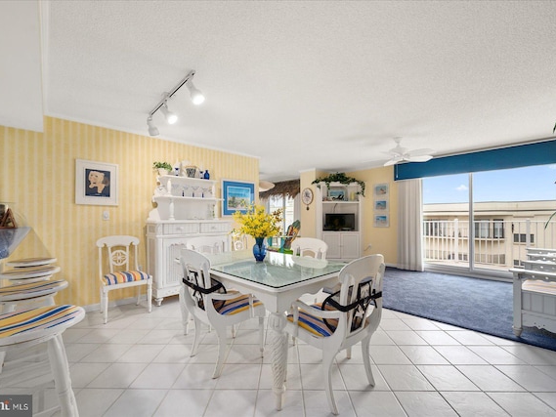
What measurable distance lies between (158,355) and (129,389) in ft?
1.32

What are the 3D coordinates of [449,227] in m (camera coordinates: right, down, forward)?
(4.02, 0.43, 5.82)

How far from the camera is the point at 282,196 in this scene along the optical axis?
25.7 ft

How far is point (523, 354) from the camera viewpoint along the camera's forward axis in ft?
7.01

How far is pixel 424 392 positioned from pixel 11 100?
3.87 metres

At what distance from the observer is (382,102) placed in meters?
2.68

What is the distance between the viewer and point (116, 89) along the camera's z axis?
237 cm

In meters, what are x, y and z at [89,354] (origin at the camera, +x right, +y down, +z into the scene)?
(-1.60, 1.24, 2.10)

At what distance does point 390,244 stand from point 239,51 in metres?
5.39

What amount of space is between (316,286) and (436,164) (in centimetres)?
473

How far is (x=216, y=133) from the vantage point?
3.66 meters

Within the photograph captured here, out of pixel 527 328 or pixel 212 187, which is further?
pixel 212 187

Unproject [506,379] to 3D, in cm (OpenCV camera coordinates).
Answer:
(166, 124, 182)

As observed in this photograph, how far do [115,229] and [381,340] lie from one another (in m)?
3.43

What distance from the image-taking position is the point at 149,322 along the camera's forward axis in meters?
2.76

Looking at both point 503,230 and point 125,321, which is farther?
point 503,230

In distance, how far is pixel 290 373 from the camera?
190 cm

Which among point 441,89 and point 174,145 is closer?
point 441,89

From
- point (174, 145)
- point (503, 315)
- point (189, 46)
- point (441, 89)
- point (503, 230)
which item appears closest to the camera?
point (189, 46)

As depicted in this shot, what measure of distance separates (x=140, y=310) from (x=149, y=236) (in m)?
0.95

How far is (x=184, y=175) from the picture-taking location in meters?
3.77

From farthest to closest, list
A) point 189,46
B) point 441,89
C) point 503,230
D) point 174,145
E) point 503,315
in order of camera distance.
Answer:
point 503,230
point 174,145
point 503,315
point 441,89
point 189,46

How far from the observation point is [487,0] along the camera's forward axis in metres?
1.42
